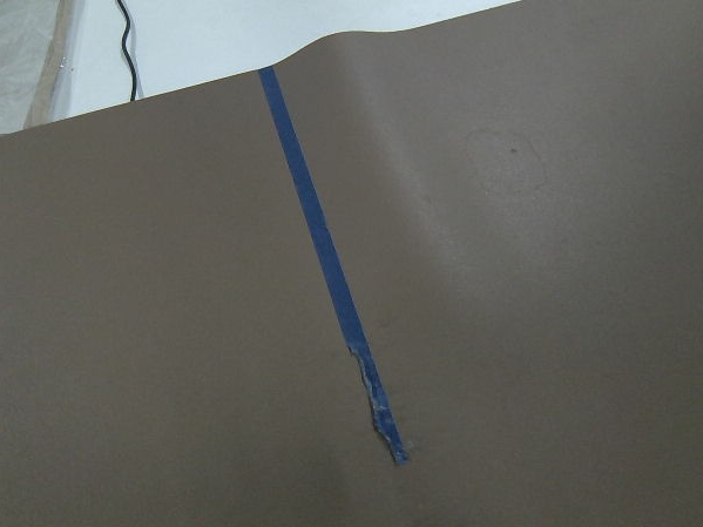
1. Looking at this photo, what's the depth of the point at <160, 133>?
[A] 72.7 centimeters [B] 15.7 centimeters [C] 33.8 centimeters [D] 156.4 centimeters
C
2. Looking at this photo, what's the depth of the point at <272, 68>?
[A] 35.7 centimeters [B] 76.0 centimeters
A
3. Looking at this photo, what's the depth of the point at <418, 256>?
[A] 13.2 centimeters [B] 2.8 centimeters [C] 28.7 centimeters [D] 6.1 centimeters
C
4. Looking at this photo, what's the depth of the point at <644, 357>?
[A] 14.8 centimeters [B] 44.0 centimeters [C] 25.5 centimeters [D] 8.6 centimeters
C
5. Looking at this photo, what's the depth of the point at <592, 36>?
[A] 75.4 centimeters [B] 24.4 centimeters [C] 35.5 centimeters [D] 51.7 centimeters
C
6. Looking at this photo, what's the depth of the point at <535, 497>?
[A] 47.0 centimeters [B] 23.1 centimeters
B
